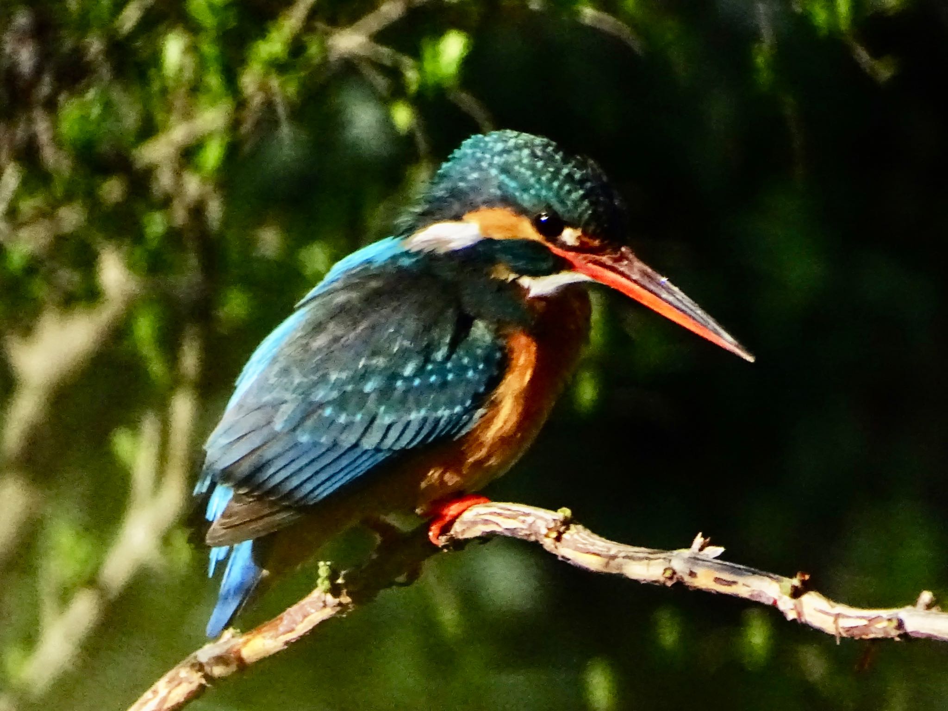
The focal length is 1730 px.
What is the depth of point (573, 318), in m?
0.372
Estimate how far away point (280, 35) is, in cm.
40.5
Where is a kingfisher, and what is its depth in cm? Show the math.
Pixel: (422, 358)
Opposite edges: (209, 566), (611, 187)
Apparent span = √((611 - 209)² + (566 - 187)²) = 552 px
Physical span ≈ 11.5 cm
Distance = focal length · physical span / apparent span = 1730 · 11.5 / 552 = 36.0 cm
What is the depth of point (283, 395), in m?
0.359
